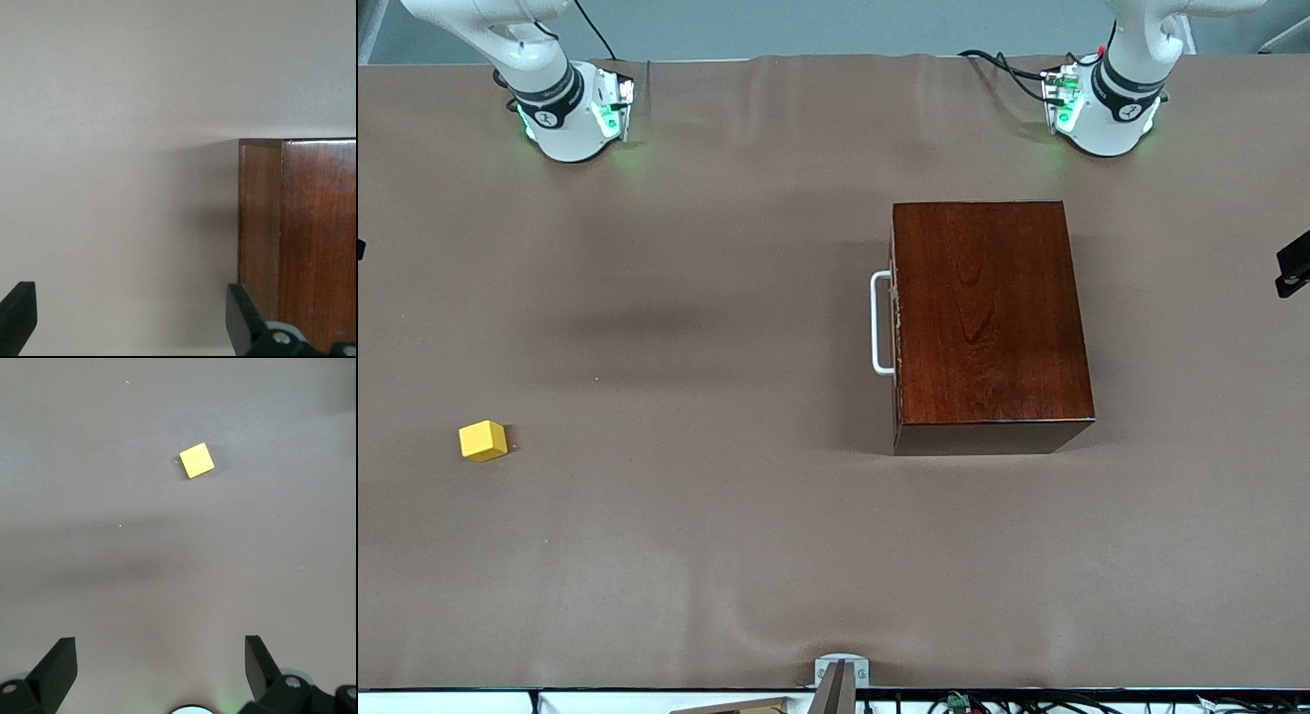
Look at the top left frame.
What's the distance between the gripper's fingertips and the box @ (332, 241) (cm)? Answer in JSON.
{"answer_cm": 32.4}

